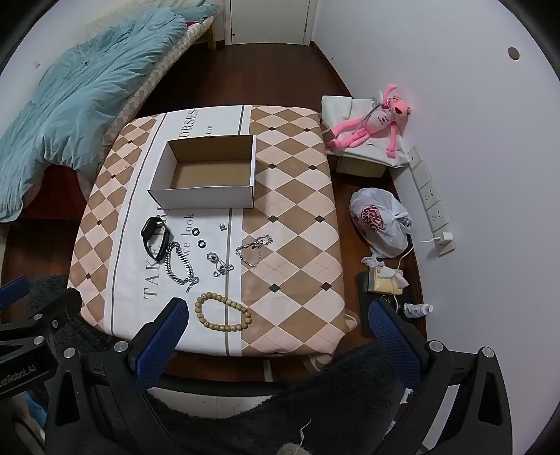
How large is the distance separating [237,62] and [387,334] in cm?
213.7

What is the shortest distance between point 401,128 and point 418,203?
1.126 ft

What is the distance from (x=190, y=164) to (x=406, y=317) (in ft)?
3.01

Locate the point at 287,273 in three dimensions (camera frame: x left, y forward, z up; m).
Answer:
(-0.015, 0.350, -0.058)

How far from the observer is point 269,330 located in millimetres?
315

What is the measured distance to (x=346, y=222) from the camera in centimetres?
89.1

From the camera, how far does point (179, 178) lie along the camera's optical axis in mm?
401

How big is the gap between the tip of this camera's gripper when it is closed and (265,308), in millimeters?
212

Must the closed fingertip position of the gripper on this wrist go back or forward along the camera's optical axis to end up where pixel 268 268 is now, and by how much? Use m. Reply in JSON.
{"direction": "forward", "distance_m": 0.221}

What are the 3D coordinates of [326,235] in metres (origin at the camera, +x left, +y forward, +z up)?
(-0.084, 0.378, 0.006)

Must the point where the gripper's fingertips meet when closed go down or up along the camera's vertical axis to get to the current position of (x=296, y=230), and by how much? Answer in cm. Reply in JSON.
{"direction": "up", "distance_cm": 5.1}

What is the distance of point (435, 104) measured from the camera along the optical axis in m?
0.51

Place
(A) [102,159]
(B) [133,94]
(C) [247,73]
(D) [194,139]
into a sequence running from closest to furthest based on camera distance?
(D) [194,139]
(A) [102,159]
(B) [133,94]
(C) [247,73]

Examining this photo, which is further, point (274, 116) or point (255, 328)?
point (274, 116)

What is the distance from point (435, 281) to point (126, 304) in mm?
924

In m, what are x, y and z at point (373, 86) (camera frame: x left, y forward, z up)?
(-0.520, 0.880, 0.829)

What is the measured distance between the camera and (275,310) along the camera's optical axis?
32.7 centimetres

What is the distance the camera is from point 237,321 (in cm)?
31.7

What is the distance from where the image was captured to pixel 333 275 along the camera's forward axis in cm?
35.2

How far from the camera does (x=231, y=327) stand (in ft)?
1.01

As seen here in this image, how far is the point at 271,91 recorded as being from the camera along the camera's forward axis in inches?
48.61

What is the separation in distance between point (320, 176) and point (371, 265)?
53.2cm

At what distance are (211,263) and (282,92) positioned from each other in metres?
1.37

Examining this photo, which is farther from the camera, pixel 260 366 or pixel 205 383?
pixel 260 366

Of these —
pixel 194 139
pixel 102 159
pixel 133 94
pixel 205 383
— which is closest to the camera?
pixel 205 383

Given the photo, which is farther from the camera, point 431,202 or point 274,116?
point 431,202

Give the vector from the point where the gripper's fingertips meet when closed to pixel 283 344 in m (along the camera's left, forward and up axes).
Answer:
(-0.007, 0.179, -0.128)
